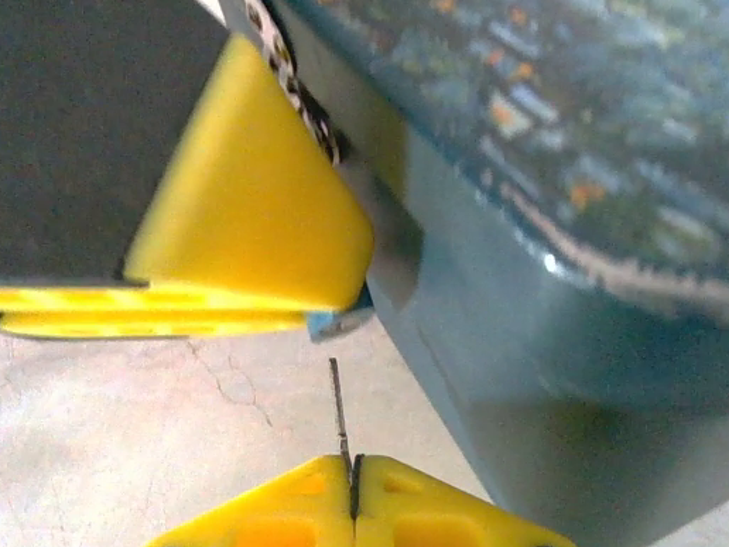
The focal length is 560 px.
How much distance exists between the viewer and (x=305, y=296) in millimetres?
85

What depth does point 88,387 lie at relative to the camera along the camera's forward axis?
0.240 m

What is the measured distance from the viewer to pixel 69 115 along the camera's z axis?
0.064m

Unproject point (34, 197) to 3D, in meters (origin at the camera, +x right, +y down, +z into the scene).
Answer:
(-0.038, -0.009, 0.062)

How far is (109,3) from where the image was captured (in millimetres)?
68

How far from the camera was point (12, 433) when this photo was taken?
0.816ft

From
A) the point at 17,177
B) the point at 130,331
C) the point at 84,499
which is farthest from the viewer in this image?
the point at 84,499

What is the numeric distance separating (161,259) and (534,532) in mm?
56

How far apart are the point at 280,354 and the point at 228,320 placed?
0.100 m

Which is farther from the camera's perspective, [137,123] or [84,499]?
[84,499]

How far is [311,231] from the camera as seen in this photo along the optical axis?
0.082m

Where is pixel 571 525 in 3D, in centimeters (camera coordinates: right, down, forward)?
(3.9, 4.7, 10.5)

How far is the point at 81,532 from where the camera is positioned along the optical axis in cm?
20.6

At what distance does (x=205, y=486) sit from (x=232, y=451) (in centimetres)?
1.5

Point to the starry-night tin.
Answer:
(578, 150)

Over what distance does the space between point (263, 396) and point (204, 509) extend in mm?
43

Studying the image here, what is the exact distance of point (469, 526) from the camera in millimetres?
70

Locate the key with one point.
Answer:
(339, 412)

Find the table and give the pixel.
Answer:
(69,461)

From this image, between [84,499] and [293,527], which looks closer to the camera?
[293,527]
